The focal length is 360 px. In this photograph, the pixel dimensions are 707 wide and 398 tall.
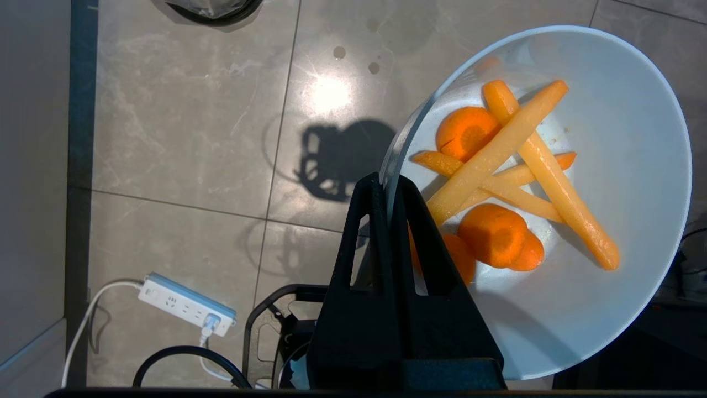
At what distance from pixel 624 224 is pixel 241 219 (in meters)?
0.729

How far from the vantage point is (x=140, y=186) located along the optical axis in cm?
75.3

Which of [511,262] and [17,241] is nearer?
[511,262]

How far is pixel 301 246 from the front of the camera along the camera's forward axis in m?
0.810

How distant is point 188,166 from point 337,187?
31.4cm

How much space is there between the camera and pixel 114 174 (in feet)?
2.440

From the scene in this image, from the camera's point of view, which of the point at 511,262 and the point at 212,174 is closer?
the point at 511,262

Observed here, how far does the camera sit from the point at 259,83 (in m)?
0.725

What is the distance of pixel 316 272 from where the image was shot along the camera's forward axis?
828 mm

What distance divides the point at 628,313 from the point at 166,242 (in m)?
0.828

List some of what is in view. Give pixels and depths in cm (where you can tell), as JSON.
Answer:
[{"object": "scraps", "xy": [497, 177]}, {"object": "dish", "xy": [596, 166], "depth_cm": 16.1}]

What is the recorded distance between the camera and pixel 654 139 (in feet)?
0.445

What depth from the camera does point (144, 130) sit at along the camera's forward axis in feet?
2.391

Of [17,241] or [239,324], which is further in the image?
[239,324]

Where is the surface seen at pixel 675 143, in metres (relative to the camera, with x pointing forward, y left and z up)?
(0.130, -0.118, 0.022)

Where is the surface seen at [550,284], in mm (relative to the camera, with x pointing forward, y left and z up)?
(171, -95, -38)

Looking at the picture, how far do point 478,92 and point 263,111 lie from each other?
25.38 inches

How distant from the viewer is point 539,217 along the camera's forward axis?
172mm
